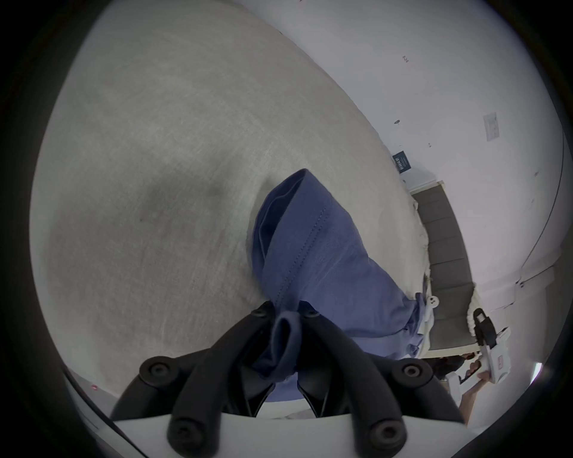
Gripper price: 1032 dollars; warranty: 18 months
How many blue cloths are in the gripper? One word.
One
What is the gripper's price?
The gripper's price is 1032 dollars.
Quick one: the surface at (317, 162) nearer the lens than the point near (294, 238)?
no
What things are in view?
A blue cloth, a black gripper, a pale flat surface, a white wall and a grey padded object are in view.
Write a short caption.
Black gripper holding a blue cloth
